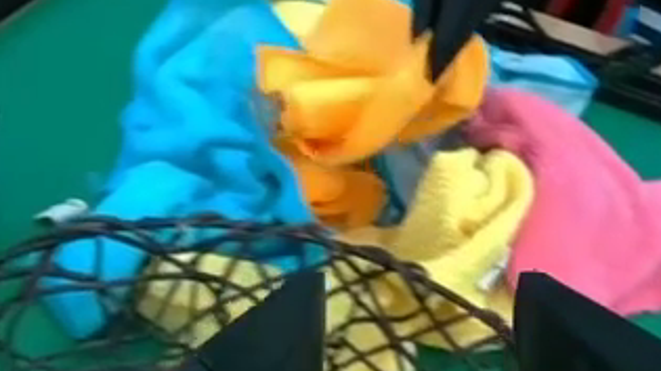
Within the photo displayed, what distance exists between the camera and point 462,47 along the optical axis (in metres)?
0.354

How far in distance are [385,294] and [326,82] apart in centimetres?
12.4

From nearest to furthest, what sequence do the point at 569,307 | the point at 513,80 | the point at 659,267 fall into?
1. the point at 569,307
2. the point at 659,267
3. the point at 513,80

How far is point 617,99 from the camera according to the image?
674 mm

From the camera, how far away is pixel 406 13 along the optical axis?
0.382 metres

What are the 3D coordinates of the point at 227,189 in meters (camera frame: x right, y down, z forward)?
(-0.057, 0.002, 0.382)

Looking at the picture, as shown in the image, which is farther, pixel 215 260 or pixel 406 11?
pixel 406 11

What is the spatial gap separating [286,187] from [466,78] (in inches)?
4.56

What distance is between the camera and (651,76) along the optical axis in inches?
27.95

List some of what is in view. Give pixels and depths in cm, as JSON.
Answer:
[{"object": "orange towel", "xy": [364, 86], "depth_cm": 36.5}]

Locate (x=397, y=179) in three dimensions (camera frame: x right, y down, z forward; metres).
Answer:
(0.046, -0.004, 0.463)

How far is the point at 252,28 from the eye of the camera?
0.481 meters

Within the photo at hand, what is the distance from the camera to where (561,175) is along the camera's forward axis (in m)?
0.433

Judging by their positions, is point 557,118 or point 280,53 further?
point 557,118

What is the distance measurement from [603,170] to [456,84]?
0.164m

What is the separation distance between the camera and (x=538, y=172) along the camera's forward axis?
42.6cm

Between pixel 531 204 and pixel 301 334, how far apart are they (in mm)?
354

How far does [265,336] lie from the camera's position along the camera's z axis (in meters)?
0.081
